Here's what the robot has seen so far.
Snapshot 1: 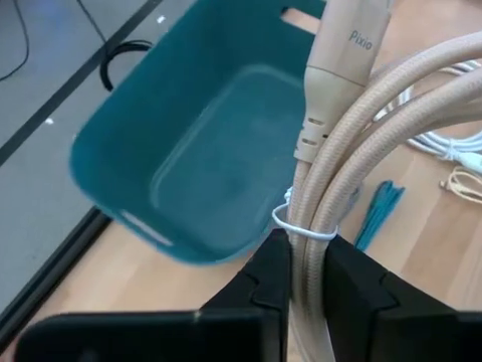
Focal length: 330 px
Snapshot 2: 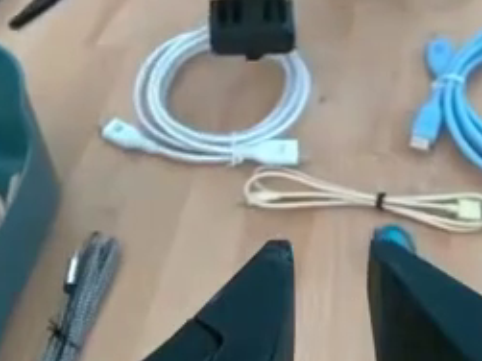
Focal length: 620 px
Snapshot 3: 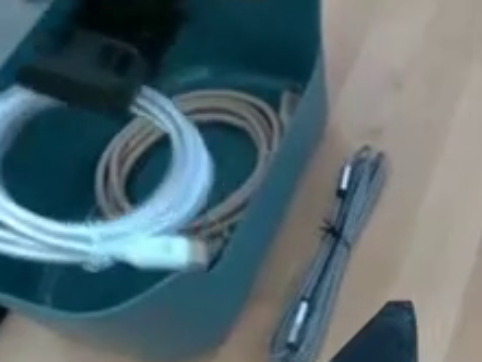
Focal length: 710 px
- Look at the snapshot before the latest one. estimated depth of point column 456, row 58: 472 mm
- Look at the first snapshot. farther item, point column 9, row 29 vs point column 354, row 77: Point column 9, row 29
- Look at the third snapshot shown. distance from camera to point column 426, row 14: 576 mm
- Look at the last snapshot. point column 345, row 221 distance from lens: 470 mm
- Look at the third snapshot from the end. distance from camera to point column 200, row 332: 36 mm
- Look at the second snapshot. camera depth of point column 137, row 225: 449 mm
